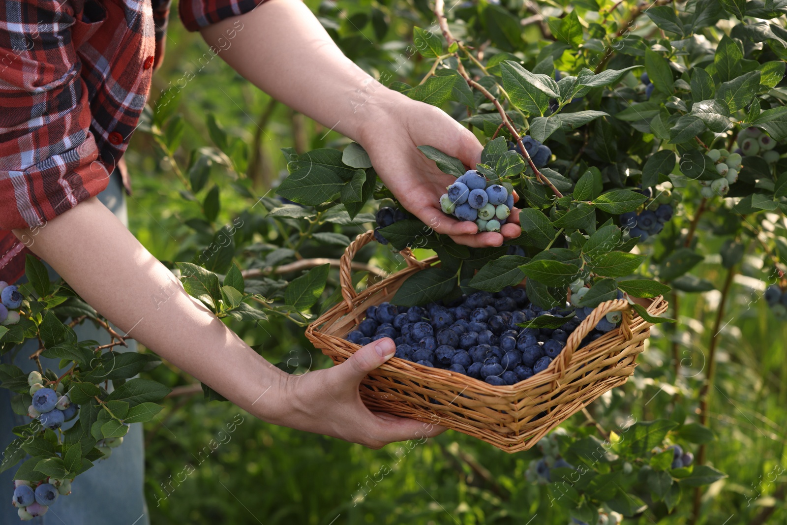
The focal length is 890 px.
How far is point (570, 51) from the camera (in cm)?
95.7
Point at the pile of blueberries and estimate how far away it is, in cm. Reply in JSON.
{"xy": [477, 334], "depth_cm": 83.9}
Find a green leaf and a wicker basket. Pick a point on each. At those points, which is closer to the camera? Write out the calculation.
Green leaf: pixel (425, 287), depth ≈ 88.8 cm
Wicker basket: pixel (473, 394), depth ≈ 76.1 cm
Compare the depths: 76.1 < 88.8
Answer: wicker basket
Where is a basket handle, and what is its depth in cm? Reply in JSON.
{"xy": [348, 263], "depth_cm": 92.3}
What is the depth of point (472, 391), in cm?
76.1
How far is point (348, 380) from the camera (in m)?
0.782
